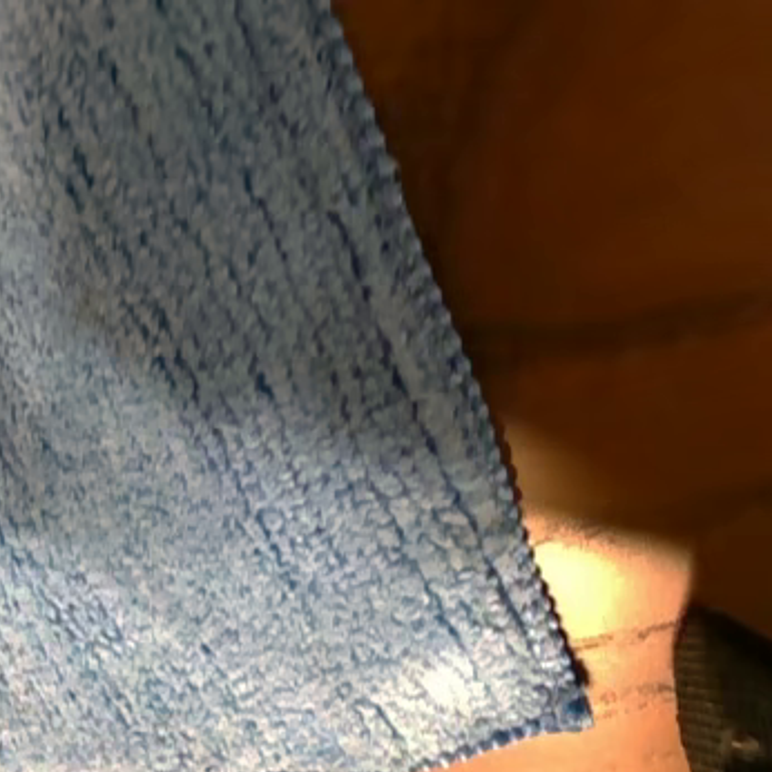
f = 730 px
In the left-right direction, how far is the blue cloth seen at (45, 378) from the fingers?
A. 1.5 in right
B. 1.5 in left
B. 1.5 in left
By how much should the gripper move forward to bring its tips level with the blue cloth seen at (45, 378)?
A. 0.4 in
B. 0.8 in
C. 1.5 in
B. 0.8 in
